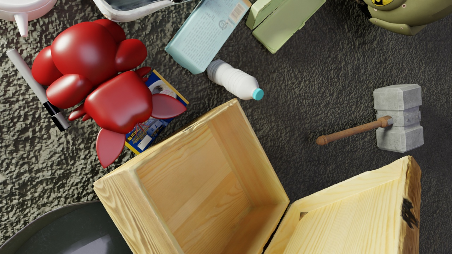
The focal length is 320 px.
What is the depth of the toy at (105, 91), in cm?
49.3
